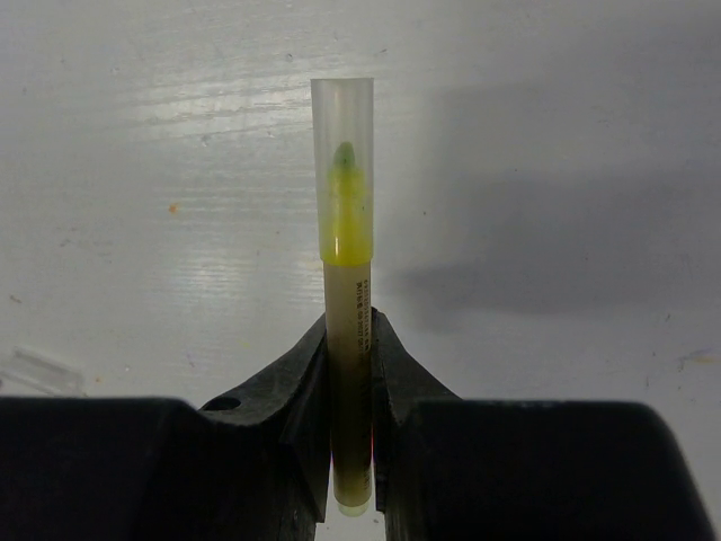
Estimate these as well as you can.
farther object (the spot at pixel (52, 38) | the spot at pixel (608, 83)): The spot at pixel (52, 38)
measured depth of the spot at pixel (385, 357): 10.0 centimetres
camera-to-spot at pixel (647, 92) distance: 13.8 centimetres
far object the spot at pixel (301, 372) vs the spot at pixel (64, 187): The spot at pixel (64, 187)
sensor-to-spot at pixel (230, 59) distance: 15.8 centimetres
